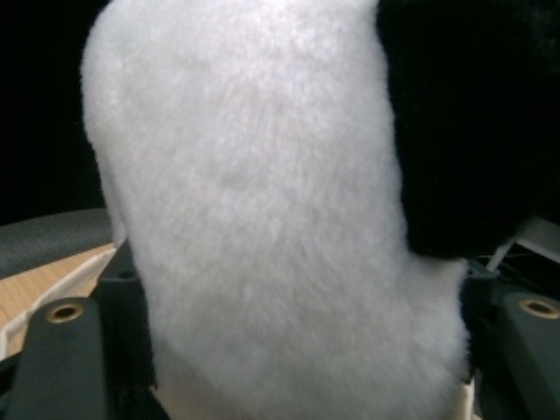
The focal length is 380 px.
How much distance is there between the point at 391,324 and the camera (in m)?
0.063

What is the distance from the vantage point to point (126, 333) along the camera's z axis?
71 millimetres

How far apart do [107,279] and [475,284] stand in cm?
6.9

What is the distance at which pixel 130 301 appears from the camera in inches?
2.76

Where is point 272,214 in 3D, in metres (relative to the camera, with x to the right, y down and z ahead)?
(-0.001, 0.001, 0.061)

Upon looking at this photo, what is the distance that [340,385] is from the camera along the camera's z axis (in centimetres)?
6.4

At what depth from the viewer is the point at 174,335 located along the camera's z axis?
68 mm

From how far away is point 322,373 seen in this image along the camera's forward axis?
0.064 metres

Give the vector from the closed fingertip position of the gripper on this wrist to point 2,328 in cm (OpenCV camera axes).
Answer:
(-30.4, 12.4, 27.8)

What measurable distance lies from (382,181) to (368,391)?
0.034 m

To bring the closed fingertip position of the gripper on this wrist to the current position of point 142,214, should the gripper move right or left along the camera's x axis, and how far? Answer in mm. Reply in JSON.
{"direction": "left", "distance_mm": 24}

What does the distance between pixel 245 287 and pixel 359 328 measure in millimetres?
19

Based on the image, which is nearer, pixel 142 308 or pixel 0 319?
pixel 142 308

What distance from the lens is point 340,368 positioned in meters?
0.063

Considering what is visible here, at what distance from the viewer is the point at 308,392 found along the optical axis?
0.213ft

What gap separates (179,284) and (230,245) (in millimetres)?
12

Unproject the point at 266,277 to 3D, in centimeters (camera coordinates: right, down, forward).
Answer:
(-0.2, 1.1, 6.2)

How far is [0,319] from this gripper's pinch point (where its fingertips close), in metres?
0.439

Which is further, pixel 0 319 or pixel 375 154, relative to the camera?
pixel 0 319

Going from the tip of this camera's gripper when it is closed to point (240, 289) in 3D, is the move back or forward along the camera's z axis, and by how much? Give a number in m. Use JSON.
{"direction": "back", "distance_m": 0.049}

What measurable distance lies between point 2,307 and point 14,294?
20 mm

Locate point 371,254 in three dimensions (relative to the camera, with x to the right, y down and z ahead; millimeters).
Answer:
(14, 7, 61)

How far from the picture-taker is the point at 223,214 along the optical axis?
0.205ft
